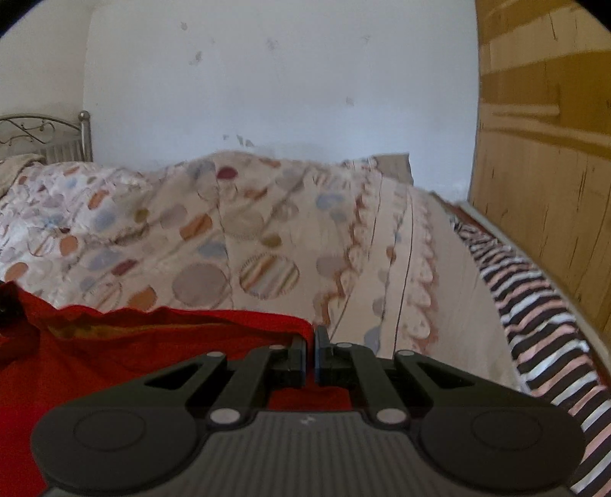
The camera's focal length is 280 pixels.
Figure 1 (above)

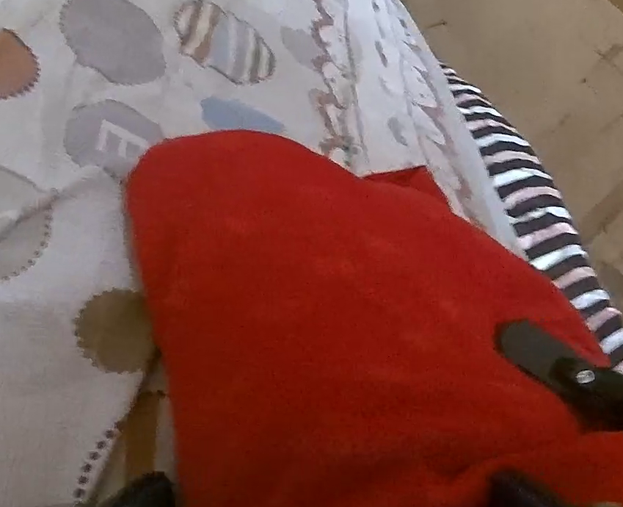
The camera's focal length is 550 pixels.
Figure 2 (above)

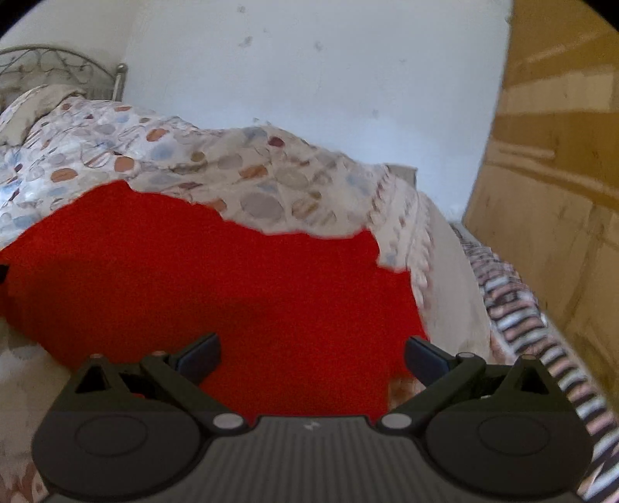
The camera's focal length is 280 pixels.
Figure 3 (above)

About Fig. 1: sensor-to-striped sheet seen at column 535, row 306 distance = 326 mm.
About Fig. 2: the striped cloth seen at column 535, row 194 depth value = 595 mm.
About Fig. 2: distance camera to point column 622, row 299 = 733 mm.
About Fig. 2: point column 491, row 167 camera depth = 614 mm.
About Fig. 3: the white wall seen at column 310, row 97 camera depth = 1283 mm.
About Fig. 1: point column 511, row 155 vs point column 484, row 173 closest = Point column 511, row 155.
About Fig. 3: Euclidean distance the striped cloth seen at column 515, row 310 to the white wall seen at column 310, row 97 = 1341 mm.
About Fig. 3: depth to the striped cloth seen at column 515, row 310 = 411 mm.
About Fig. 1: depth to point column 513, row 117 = 711 mm.
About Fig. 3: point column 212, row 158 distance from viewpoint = 575 mm.
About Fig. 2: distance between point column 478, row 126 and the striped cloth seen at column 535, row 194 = 117 mm.
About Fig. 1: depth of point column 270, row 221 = 452 mm.
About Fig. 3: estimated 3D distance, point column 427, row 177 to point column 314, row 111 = 673 mm.
